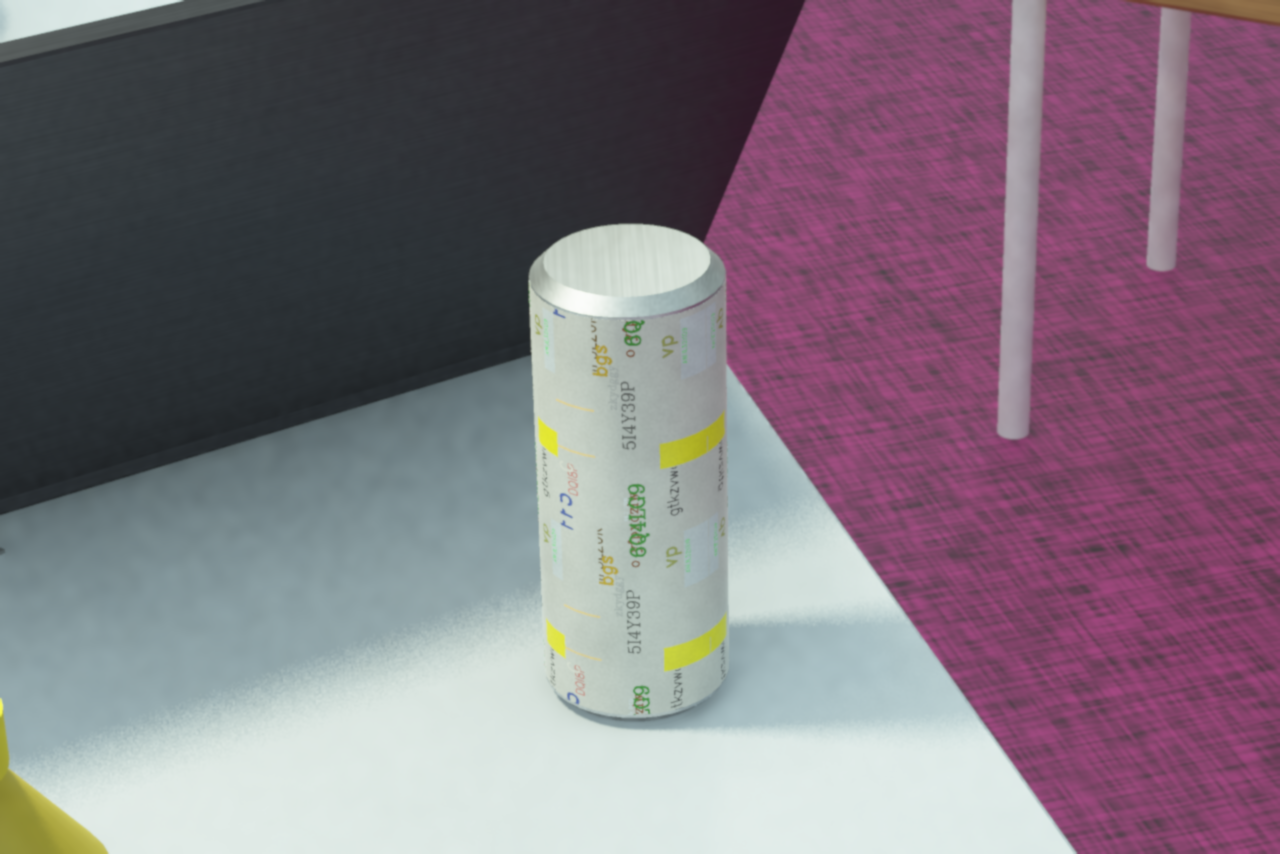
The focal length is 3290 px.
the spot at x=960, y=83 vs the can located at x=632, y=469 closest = the can located at x=632, y=469
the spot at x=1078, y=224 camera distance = 333cm
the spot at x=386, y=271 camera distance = 104cm
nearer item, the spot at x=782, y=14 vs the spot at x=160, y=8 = the spot at x=160, y=8
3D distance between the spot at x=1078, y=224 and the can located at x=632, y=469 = 249cm
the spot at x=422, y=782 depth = 91cm
